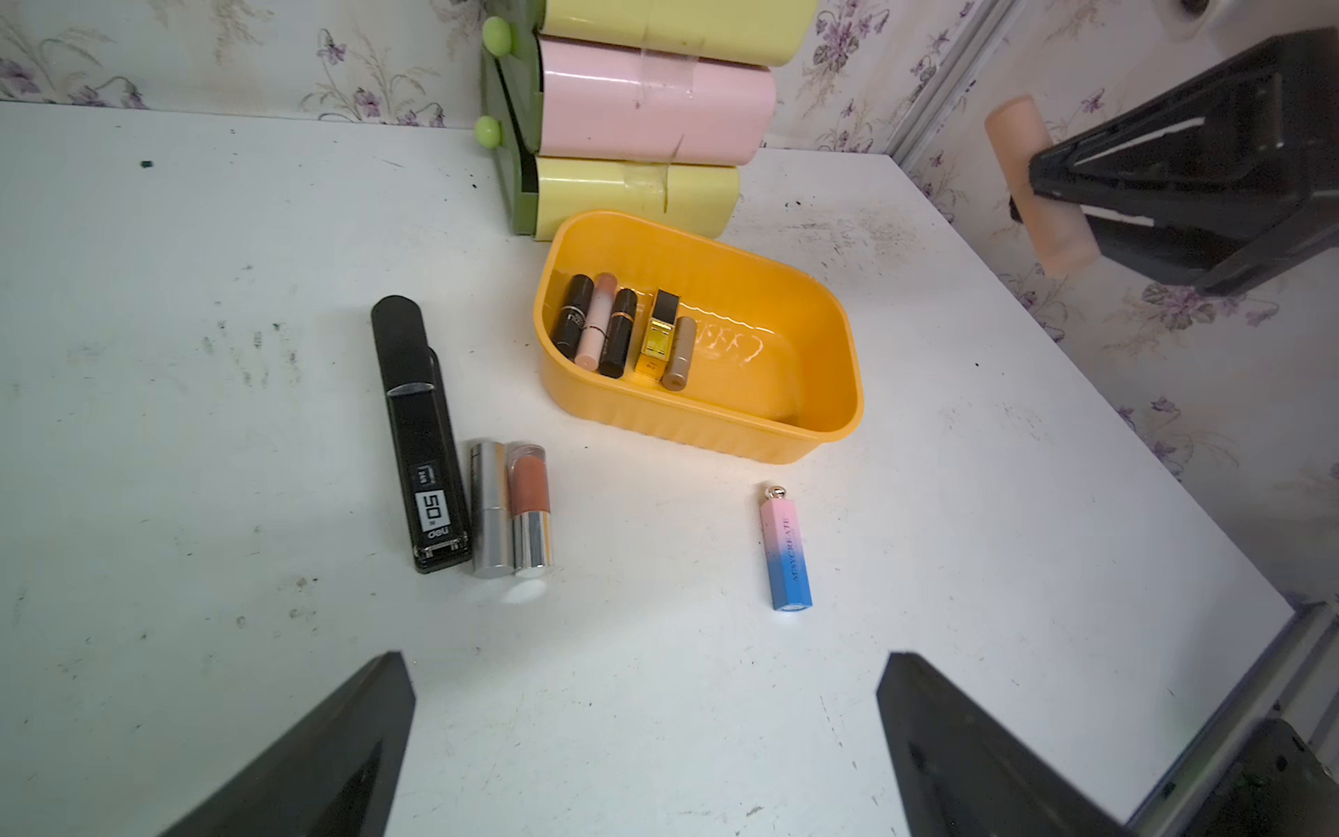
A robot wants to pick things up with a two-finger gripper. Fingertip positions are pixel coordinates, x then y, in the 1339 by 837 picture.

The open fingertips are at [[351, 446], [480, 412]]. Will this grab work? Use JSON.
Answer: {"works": true}

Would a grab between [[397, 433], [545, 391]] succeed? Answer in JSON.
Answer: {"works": false, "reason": "blocked"}

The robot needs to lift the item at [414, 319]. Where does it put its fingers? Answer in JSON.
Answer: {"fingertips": [[377, 460], [466, 442]]}

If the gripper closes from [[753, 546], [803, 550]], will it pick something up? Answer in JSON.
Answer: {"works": true}

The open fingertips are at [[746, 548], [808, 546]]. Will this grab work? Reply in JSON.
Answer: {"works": true}

